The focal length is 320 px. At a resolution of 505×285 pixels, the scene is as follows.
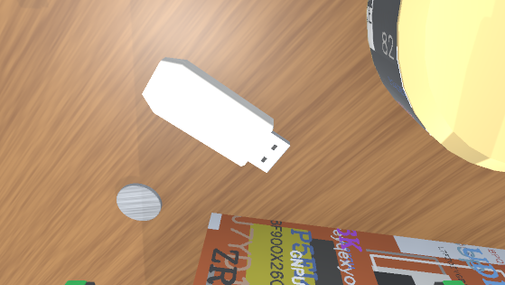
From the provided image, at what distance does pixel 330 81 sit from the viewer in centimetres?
10.6

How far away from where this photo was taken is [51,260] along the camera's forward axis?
152 mm

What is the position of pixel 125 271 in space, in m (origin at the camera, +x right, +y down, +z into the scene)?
(-0.060, 0.062, 0.153)

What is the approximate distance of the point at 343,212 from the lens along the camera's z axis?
13.0 cm

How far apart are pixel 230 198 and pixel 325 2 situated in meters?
0.080

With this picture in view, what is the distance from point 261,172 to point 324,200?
2.9cm

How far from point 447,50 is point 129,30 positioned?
0.292 feet

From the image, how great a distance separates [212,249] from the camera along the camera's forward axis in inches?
4.53

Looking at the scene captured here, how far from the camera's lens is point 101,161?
0.411 feet

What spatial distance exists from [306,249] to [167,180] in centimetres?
6.1

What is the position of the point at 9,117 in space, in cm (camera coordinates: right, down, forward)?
(-8.8, -0.9, 11.9)

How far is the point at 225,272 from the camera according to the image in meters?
0.107

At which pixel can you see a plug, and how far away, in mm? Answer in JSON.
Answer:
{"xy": [213, 114], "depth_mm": 104}

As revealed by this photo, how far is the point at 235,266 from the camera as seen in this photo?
4.31 inches

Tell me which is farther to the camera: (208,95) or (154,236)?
(154,236)

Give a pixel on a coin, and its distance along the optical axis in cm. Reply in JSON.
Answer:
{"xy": [139, 202], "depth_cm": 13.1}

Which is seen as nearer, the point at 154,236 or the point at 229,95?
the point at 229,95

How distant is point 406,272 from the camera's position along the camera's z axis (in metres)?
0.116
